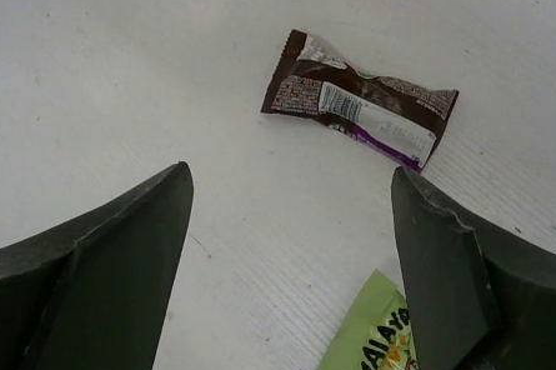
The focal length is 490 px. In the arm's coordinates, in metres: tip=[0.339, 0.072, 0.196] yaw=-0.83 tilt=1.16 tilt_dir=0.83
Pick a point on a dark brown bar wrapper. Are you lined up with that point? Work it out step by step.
Dark brown bar wrapper: at (361, 98)
Spot straight below the gripper: (355, 218)
Offset right in the picture ≈ 0.009 m
Offset up in the picture ≈ 0.072 m
Picture right, in the arm's axes = (cos(yaw), sin(yaw)) = (cos(-0.83), sin(-0.83)) = (0.675, -0.738)
Picture up, in the arm's axes = (-sin(yaw), cos(yaw)) = (0.738, 0.675)
Move = offset right × picture right + offset up × picture up = 0.009 × (0.675, -0.738) + 0.072 × (0.738, 0.675) = (0.059, 0.042) m
New position = tip + move = (0.339, 0.072) + (0.059, 0.042) = (0.398, 0.114) m
Length of the move = √(0.059² + 0.042²) = 0.072 m
Lined up (within 0.02 m)? 0.072 ≥ 0.02, so no
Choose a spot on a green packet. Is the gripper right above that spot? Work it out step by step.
Green packet: at (380, 366)
Spot straight below the gripper: (355, 218)
Offset right in the picture ≈ 0.016 m
Offset up in the picture ≈ -0.084 m
Picture right, in the arm's axes = (cos(yaw), sin(yaw)) = (cos(-0.83), sin(-0.83)) = (0.675, -0.738)
Picture up, in the arm's axes = (-sin(yaw), cos(yaw)) = (0.738, 0.675)
Move = offset right × picture right + offset up × picture up = 0.016 × (0.675, -0.738) + (-0.084) × (0.738, 0.675) = (-0.051, -0.069) m
New position = tip + move = (0.339, 0.072) + (-0.051, -0.069) = (0.288, 0.003) m
Length of the move = √((-0.051)² + (-0.069)²) = 0.086 m
Lined up (within 0.02 m)? 0.086 ≥ 0.02, so no
